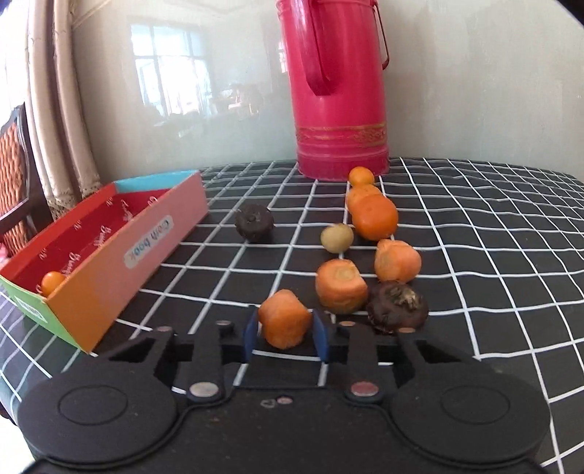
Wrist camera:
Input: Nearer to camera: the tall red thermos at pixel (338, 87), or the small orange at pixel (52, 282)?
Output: The small orange
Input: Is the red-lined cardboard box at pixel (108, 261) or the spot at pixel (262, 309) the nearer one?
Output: The spot at pixel (262, 309)
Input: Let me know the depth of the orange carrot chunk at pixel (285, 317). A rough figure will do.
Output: 13 cm
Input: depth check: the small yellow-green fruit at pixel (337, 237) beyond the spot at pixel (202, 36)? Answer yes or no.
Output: No
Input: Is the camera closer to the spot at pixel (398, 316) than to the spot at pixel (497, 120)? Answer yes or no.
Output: Yes
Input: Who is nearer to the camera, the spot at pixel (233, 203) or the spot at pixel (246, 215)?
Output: The spot at pixel (246, 215)
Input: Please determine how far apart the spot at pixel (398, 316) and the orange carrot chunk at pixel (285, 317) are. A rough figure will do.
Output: 6 cm
